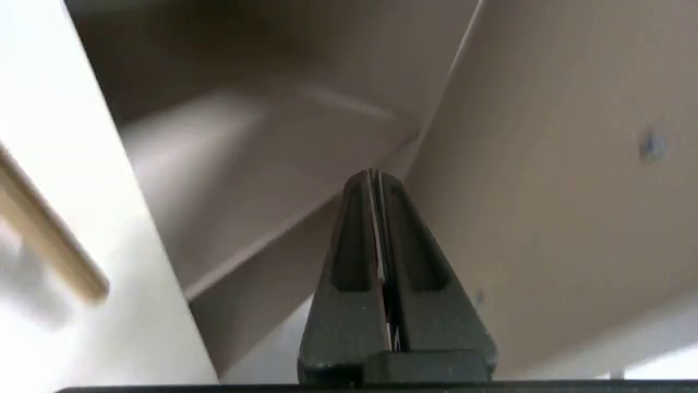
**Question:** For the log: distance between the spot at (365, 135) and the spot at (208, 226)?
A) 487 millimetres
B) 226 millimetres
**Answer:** B

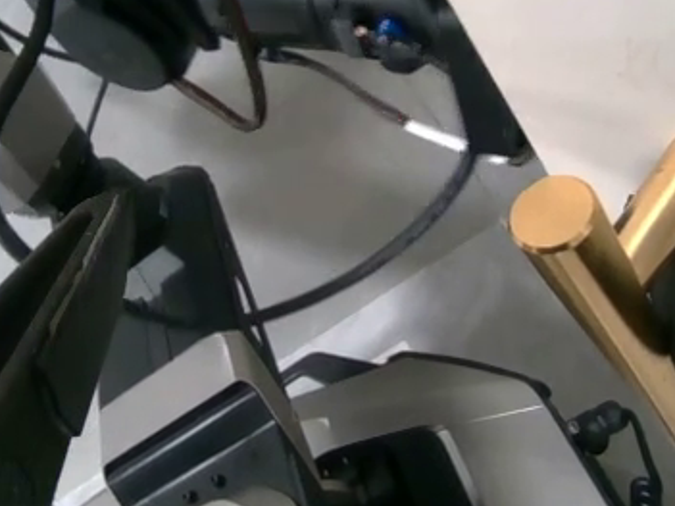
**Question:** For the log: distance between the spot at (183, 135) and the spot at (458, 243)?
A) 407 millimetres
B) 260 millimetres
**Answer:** A

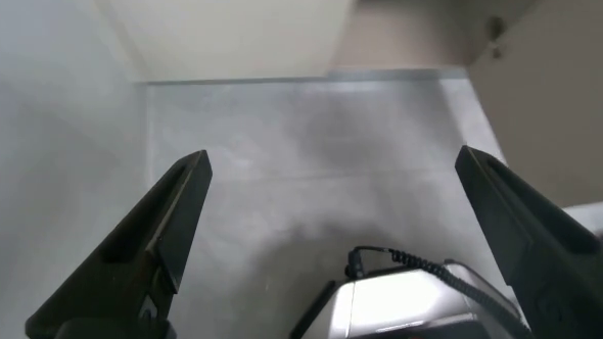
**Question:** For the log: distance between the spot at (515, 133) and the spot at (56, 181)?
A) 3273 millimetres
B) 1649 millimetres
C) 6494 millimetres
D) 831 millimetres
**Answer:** D

